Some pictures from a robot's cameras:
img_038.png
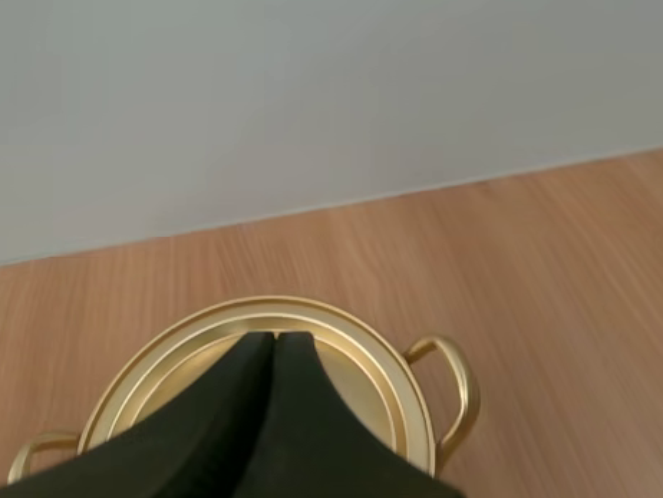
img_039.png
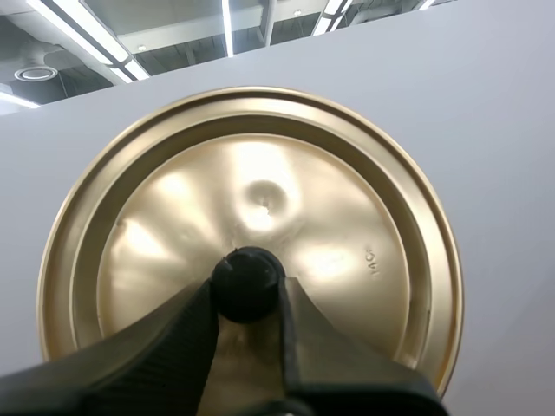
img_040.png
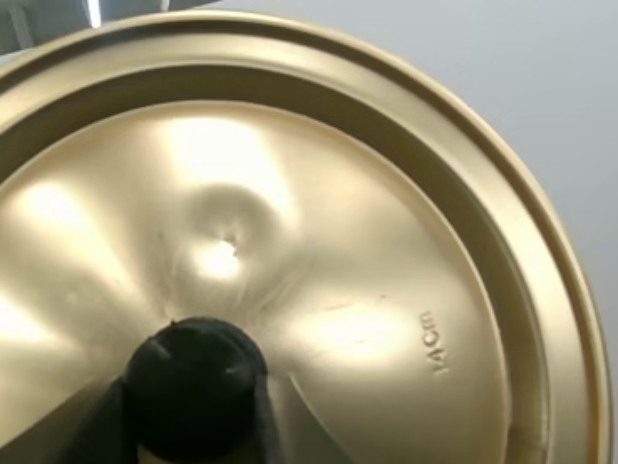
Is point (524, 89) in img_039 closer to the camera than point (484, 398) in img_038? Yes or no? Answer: no
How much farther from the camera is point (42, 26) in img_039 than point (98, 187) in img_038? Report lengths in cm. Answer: 152.8 cm
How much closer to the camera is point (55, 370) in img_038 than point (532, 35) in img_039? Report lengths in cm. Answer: 7.2 cm
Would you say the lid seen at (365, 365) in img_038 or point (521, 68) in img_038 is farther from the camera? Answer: point (521, 68) in img_038
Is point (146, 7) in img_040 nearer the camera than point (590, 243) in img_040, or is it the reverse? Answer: point (590, 243) in img_040
